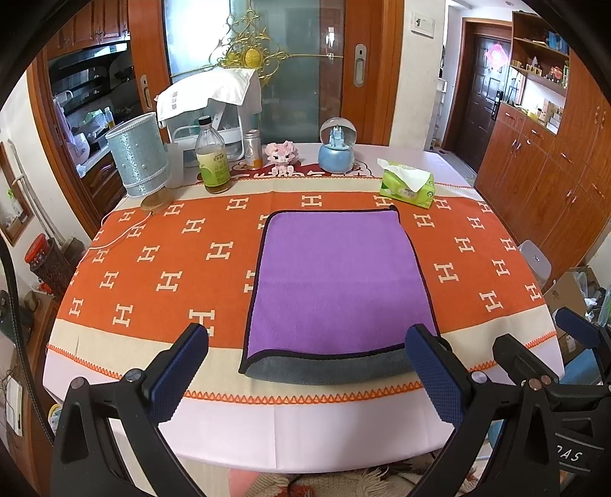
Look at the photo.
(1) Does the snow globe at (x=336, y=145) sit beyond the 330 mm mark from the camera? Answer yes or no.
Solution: Yes.
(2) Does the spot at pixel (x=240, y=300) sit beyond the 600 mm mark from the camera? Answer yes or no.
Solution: No.
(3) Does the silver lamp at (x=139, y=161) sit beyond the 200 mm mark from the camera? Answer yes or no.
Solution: Yes.
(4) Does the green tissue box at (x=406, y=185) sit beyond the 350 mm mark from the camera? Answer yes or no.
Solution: Yes.
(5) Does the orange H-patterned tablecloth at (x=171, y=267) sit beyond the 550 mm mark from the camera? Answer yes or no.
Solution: No.
